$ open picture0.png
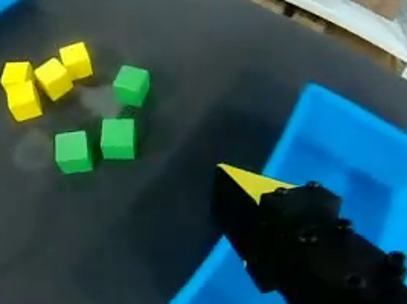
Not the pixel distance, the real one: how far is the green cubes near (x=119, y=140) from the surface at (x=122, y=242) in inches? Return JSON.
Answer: {"answer_in": 3.7}
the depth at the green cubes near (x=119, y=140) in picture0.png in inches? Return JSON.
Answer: {"answer_in": 11.4}
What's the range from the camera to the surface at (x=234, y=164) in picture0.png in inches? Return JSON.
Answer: {"answer_in": 12.6}
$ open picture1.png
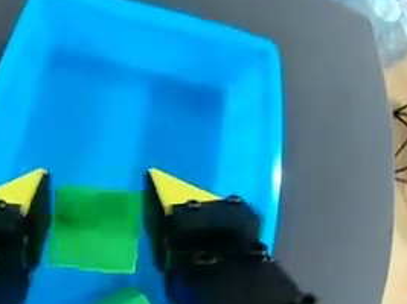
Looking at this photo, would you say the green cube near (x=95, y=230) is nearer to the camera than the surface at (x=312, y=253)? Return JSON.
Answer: {"answer": true}
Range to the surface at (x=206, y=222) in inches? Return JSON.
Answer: {"answer_in": 3.5}
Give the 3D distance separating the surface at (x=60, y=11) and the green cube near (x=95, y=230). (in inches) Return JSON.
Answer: {"answer_in": 5.7}
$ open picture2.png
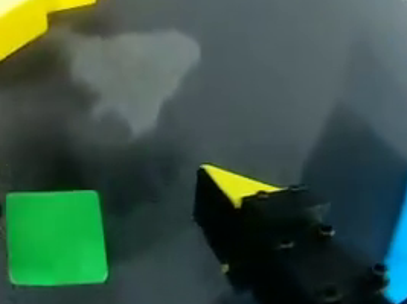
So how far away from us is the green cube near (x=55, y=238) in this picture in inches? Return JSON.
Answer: {"answer_in": 3.4}
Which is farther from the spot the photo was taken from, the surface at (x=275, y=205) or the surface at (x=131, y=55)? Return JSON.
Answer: {"answer": "surface at (x=131, y=55)"}
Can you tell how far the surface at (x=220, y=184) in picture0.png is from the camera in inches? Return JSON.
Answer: {"answer_in": 4.4}
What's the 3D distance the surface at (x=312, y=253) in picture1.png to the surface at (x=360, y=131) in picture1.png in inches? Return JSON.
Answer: {"answer_in": 5.6}
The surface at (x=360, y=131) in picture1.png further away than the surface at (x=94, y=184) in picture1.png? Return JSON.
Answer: {"answer": true}
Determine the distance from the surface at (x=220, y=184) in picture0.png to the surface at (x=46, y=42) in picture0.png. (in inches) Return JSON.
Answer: {"answer_in": 14.4}
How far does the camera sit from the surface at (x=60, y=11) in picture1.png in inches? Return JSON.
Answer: {"answer_in": 6.9}
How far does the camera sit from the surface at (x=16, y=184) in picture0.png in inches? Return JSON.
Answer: {"answer_in": 11.1}
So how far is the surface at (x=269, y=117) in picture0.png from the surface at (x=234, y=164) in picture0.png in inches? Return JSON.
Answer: {"answer_in": 2.7}
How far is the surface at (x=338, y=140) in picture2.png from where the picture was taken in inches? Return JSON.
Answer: {"answer_in": 6.6}
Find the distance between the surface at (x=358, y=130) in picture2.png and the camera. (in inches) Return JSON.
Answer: {"answer_in": 6.9}
